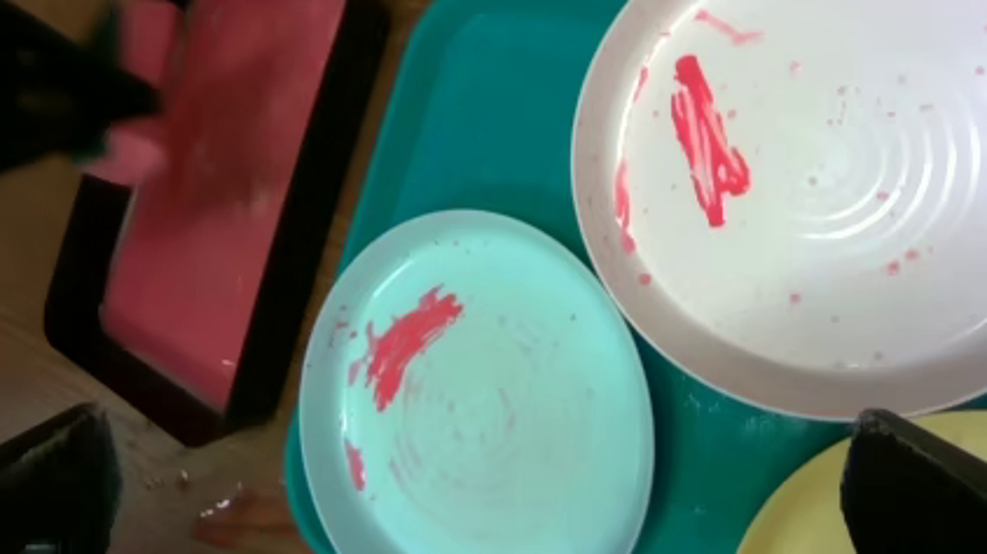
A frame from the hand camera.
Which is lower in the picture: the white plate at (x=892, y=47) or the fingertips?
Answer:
The fingertips are lower in the picture.
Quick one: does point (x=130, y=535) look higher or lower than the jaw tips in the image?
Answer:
Point (x=130, y=535) is lower in the image.
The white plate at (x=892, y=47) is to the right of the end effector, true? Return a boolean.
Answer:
True
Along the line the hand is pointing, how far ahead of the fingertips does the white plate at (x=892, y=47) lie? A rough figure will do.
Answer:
Around 20 cm to go.
